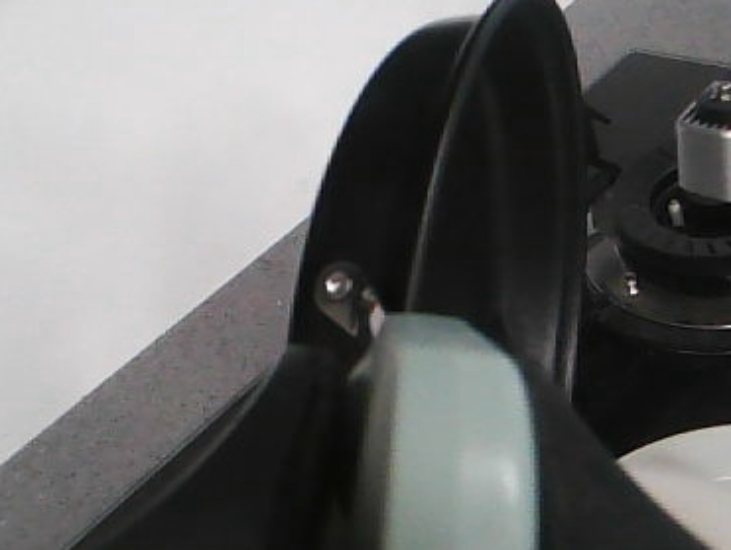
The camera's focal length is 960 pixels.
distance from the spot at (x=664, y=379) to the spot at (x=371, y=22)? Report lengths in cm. Around 32 cm
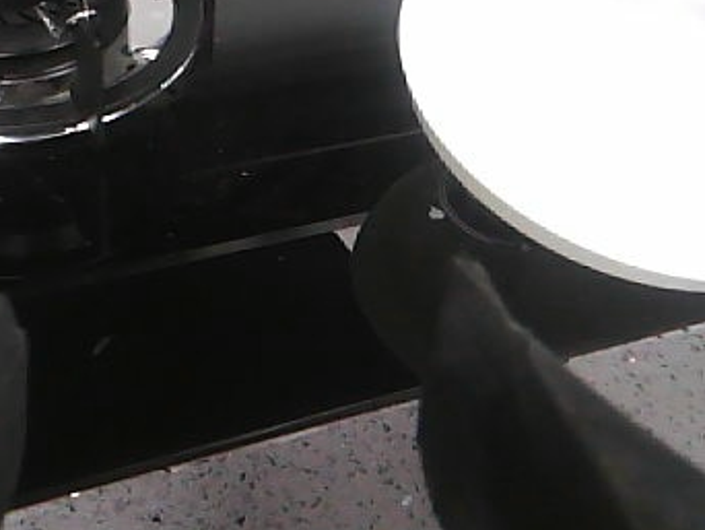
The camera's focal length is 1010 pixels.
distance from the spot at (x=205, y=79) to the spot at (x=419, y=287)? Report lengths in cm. Around 14 cm
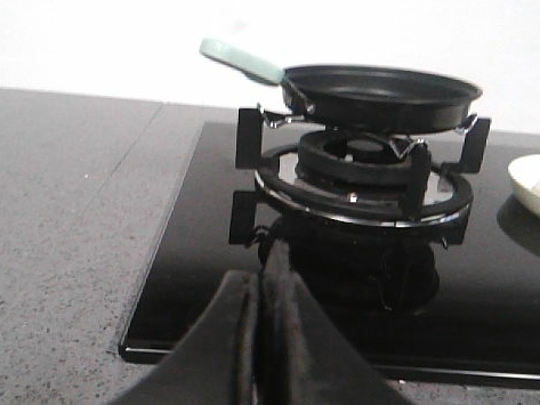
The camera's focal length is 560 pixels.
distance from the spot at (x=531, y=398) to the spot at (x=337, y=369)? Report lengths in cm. Around 21 cm
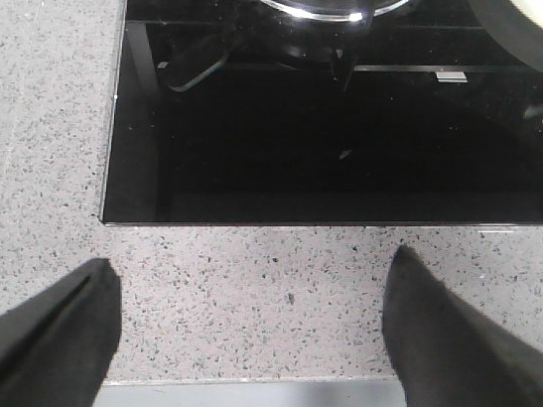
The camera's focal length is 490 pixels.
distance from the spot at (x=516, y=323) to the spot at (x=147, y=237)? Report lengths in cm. Around 22 cm
